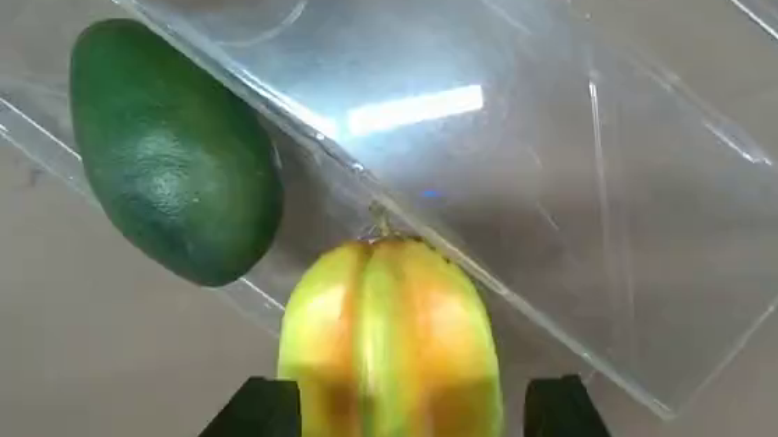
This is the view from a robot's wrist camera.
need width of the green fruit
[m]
The span of the green fruit from edge to edge is 0.055m.
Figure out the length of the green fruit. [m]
Taking its longest dimension, the green fruit measures about 0.081m.
